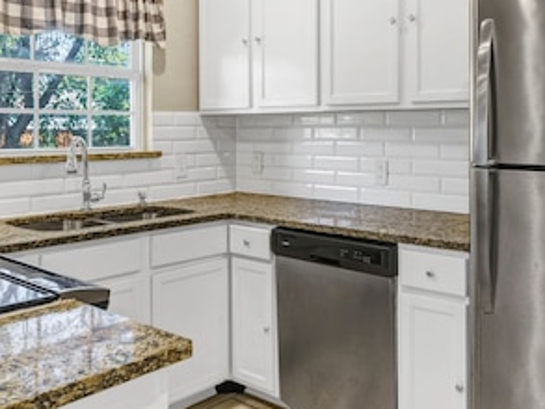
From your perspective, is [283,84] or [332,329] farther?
[283,84]

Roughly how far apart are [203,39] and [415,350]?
211cm

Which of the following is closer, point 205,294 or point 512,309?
point 512,309

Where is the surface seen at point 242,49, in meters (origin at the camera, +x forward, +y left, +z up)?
(3.31, 0.16, 0.84)

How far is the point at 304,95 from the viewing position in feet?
9.95

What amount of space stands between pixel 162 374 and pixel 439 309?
1375 millimetres

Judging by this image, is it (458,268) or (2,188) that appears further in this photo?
(2,188)

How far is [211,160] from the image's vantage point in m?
3.73

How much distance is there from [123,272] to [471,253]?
1.40 meters

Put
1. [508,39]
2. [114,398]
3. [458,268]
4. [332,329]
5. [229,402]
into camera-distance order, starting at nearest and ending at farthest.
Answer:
1. [114,398]
2. [508,39]
3. [458,268]
4. [332,329]
5. [229,402]

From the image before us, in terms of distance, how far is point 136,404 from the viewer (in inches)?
43.4

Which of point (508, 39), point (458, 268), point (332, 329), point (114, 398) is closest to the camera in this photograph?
point (114, 398)

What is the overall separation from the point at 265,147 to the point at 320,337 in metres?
1.39

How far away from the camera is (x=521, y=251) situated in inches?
73.1

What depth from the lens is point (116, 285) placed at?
2.62 meters

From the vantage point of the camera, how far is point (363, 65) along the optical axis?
276 cm

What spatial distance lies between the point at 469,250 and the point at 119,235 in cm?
138

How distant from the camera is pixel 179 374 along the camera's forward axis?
2.87 metres

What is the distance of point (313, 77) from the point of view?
2.97 meters

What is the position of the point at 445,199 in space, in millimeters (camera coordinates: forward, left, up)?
(2866, -815, 24)

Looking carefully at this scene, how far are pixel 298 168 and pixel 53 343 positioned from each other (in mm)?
2466

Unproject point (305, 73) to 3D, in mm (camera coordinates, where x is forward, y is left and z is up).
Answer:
(3005, -169, 649)

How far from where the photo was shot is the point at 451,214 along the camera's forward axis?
280cm
